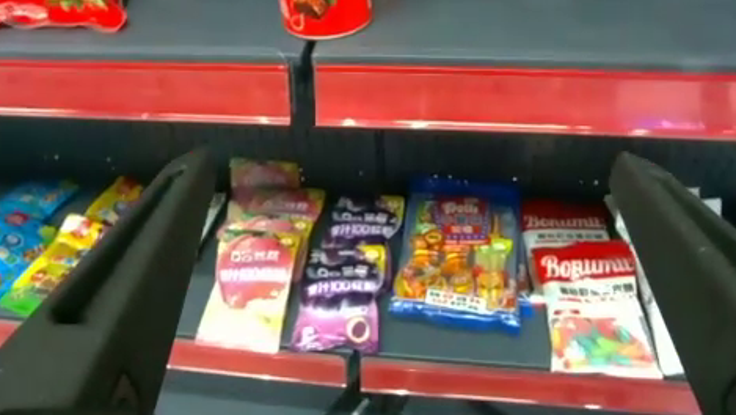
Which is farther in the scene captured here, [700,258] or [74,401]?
[700,258]

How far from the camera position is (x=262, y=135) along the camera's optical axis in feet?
2.588

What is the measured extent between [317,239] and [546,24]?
18.18 inches

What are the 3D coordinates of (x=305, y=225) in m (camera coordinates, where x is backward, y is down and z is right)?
(-0.730, 0.025, -0.088)

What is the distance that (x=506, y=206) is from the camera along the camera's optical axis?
0.726 meters

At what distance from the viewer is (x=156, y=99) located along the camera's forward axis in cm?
34.4

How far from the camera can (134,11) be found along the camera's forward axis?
1.279 feet

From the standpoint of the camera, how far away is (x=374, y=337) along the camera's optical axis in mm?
616

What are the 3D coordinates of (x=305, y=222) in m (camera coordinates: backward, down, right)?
(-0.736, 0.021, -0.089)

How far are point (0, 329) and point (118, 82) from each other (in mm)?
556

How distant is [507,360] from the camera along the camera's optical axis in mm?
597

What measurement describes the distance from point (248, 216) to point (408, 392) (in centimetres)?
33.1

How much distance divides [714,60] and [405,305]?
42.1cm

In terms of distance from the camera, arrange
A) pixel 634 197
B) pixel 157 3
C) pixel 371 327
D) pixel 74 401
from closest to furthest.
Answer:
pixel 74 401 → pixel 634 197 → pixel 157 3 → pixel 371 327

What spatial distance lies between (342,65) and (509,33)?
113 millimetres

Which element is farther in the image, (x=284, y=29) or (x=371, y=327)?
(x=371, y=327)

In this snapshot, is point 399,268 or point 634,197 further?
point 399,268

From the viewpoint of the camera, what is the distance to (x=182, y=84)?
1.109ft

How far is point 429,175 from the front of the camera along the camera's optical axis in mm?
777

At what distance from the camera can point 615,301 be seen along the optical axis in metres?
0.611

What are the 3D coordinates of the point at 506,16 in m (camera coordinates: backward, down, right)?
(-0.353, -0.134, 0.098)

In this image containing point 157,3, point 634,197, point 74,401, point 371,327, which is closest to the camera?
point 74,401

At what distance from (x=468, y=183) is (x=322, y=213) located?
8.73 inches
